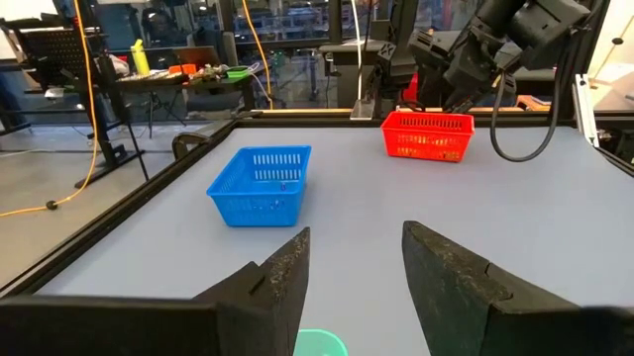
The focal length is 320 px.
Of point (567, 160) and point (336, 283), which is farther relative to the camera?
point (567, 160)

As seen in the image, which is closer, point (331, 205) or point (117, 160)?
point (331, 205)

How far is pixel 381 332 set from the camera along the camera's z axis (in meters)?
0.263

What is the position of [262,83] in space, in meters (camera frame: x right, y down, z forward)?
(-0.422, -0.714, 2.336)

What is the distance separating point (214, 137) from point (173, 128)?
310.0 centimetres

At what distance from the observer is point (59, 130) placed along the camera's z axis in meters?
3.695

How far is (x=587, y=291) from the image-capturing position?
0.288m

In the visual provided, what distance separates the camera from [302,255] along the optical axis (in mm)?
82

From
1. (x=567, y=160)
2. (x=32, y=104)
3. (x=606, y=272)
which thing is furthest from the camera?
(x=32, y=104)

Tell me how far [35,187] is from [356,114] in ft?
9.542

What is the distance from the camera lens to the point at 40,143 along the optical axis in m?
3.363

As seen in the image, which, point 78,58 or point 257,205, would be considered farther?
point 78,58

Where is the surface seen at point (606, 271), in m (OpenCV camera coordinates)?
(0.278, 0.087, 0.307)

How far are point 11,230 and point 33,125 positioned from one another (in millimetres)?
2324

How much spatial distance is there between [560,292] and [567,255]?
0.060 meters

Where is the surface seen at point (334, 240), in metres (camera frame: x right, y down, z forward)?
(0.017, 0.069, 0.374)

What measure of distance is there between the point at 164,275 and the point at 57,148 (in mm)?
3780

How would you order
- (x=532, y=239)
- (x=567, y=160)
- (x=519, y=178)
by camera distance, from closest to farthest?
(x=532, y=239)
(x=519, y=178)
(x=567, y=160)

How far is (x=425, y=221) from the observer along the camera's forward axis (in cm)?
39.8

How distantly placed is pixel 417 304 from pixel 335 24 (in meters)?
1.141

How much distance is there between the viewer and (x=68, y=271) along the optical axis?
353mm

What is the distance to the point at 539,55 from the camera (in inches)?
15.22

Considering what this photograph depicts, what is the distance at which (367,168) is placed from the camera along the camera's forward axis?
0.542 metres
